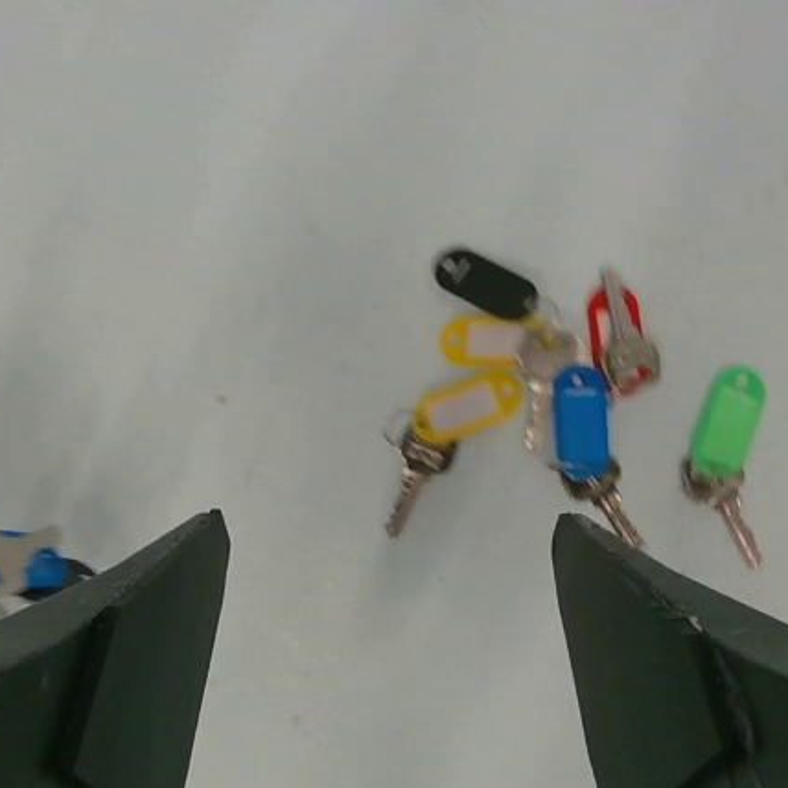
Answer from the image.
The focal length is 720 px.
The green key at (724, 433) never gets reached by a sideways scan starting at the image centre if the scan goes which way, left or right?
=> left
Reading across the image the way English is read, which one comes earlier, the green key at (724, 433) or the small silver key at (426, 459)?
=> the small silver key
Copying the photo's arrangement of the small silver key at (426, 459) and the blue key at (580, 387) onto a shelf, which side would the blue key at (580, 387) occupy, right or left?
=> right
